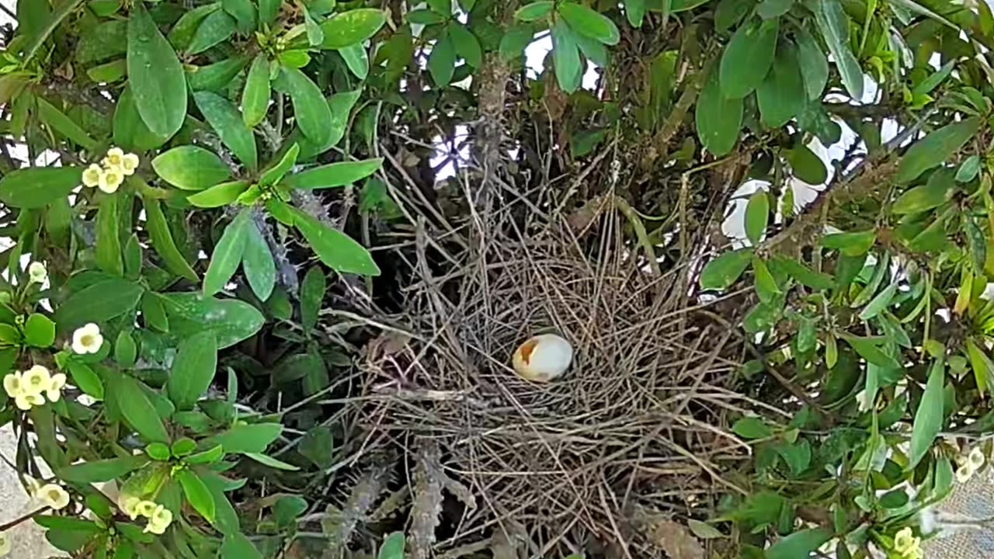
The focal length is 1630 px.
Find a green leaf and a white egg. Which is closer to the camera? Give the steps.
Green leaf: pixel (927, 416), depth ≈ 65.8 cm
White egg: pixel (543, 357), depth ≈ 79.8 cm
Comparison: 65.8 < 79.8
Closer: green leaf
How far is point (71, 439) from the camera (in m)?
0.658
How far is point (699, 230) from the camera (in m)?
0.792
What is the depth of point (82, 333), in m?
0.594
